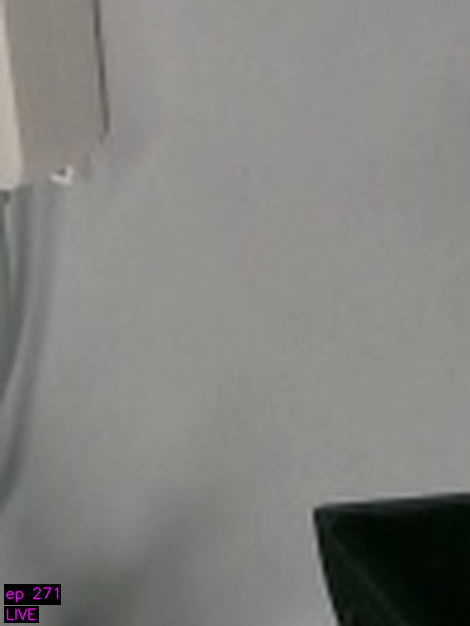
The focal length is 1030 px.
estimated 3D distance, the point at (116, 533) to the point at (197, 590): 3.3 cm
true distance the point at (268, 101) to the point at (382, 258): 4.1 cm
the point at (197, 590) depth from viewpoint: 33.1 cm
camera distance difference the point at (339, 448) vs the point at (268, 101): 3.9 cm
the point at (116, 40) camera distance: 23.9 cm
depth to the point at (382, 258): 21.9 cm
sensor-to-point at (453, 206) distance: 20.0 cm
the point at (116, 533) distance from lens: 34.7 cm
